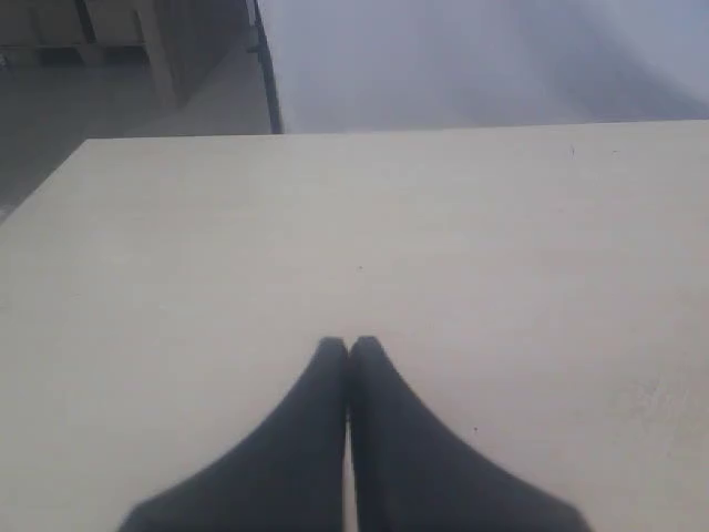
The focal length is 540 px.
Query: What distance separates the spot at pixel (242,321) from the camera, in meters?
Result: The camera is 0.393m from the spot at pixel (242,321).
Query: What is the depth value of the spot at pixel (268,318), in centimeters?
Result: About 39.4cm.
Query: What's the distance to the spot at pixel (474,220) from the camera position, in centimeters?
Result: 48.9cm or so.
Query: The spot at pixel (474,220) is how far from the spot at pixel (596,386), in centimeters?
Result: It's about 19.7cm.
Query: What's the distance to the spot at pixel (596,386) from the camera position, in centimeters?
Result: About 32.7cm from the camera.
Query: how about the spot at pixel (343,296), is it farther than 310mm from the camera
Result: yes
